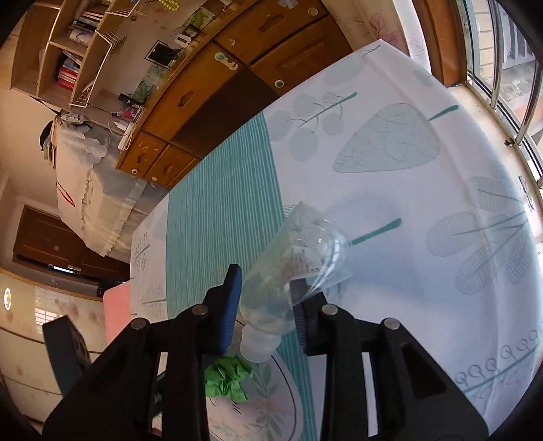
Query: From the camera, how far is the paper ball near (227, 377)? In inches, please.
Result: 5.6
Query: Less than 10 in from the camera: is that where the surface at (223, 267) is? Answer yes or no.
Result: Yes
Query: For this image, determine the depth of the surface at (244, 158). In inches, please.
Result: 8.8
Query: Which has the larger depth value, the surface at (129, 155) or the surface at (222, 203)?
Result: surface at (129, 155)
